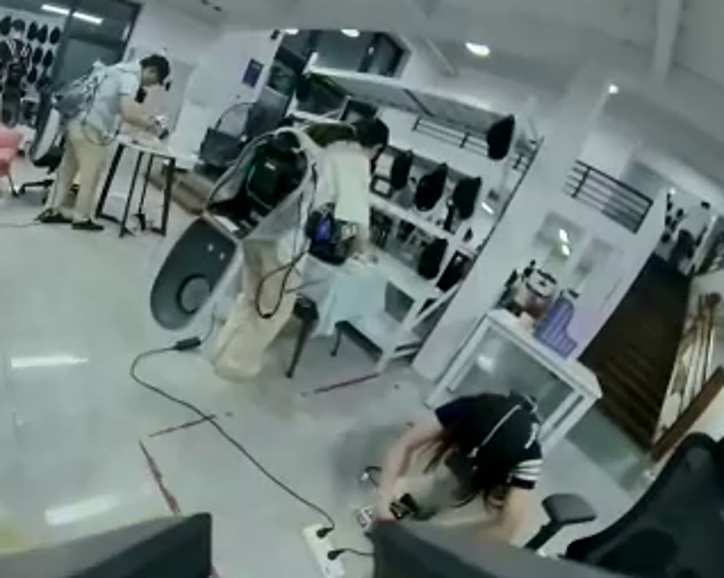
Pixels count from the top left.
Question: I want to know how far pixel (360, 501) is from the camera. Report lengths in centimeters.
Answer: Roughly 123.0 cm

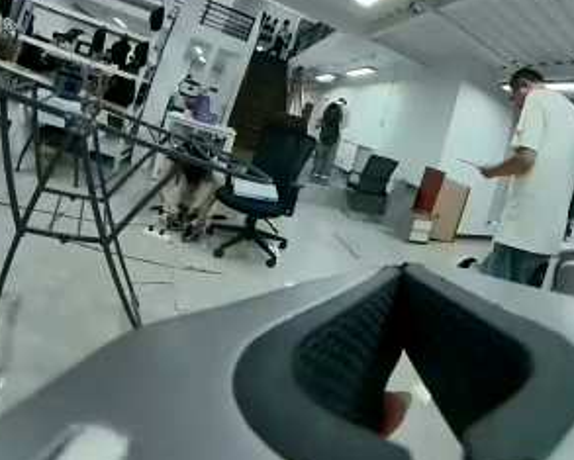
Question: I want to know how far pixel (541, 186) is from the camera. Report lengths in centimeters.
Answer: Roughly 98.4 cm

